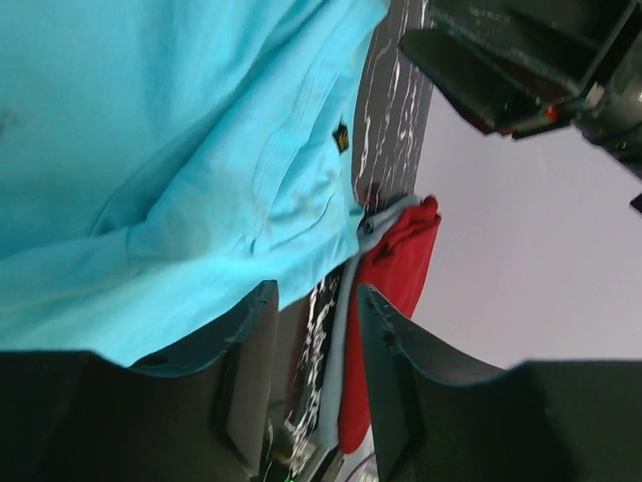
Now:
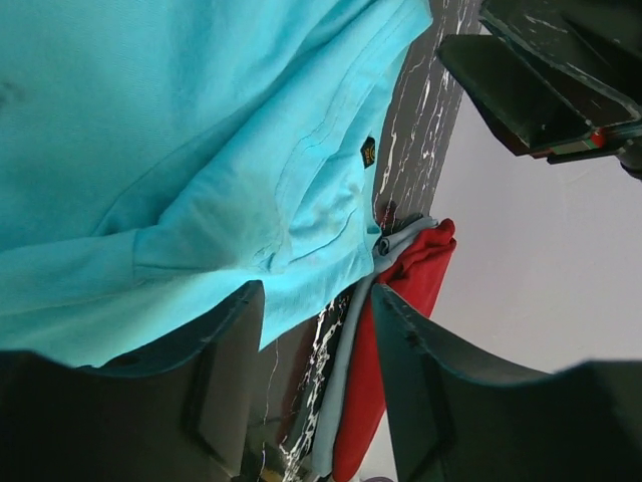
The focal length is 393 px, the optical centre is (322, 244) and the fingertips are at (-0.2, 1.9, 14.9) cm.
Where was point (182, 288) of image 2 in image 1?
[173, 276]
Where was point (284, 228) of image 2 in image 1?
[263, 216]
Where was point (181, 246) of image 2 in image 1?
[168, 239]
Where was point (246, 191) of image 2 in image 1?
[223, 185]
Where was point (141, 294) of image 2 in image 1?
[137, 283]
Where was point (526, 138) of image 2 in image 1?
[490, 118]
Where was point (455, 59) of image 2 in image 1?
[416, 51]
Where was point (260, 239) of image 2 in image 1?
[241, 227]
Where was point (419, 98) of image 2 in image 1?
[390, 82]
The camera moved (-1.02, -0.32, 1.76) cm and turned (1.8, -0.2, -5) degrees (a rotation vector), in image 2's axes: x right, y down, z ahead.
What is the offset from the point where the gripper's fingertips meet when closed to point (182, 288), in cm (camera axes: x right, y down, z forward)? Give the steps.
Match in image 1: (173, 276)
Lens distortion: small
Corrected for the turn = (173, 276) rotated by (-1.8, 0.2, 5) degrees = (171, 275)
Shift in y = 275 - 288 = -13 px
Pixels from centre = 275 - 244 = 31 px
Depth = (focal length × move down - pixels from centre × move ahead) / shift = (393 × (-0.32) - 31 × 1.76) / (-13) = (-125.76 - 54.56) / (-13) = -180.32 / (-13) = 13.9 cm
Right of the camera = (x - centre x) × depth / focal length = (182 - 322) × 13.9 / 393 = -5.0 cm
Down from the camera = (y - centre y) × depth / focal length = (288 - 244) × 13.9 / 393 = 1.6 cm
Offset = (right, down, depth) - fingertips = (-5.0, 1.6, 13.9) - (-0.2, 1.9, 14.9) = (-4.8, -0.3, -1.0) cm
Would closing now pinch that exact spot? maybe
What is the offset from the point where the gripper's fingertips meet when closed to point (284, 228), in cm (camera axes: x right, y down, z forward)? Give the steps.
Match in image 1: (263, 216)
Lens distortion: small
Corrected for the turn = (263, 216) rotated by (-1.8, 0.2, 5) degrees = (267, 223)
Shift in x = 267 - 284 = -17 px
Pixels from centre = 267 - 322 = -55 px
Depth = (focal length × move right - pixels from centre × move ahead) / shift = (393 × (-1.02) - (-55) × 1.76) / (-17) = (-400.86 - (-96.8)) / (-17) = -304.06 / (-17) = 17.9 cm
Right of the camera = (x - centre x) × depth / focal length = (284 - 322) × 17.9 / 393 = -1.7 cm
Down from the camera = (y - centre y) × depth / focal length = (228 - 244) × 17.9 / 393 = -0.7 cm
Offset = (right, down, depth) - fingertips = (-1.7, -0.7, 17.9) - (-0.2, 1.9, 14.9) = (-1.5, -2.6, 3.0) cm
Would closing now pinch that exact spot? no
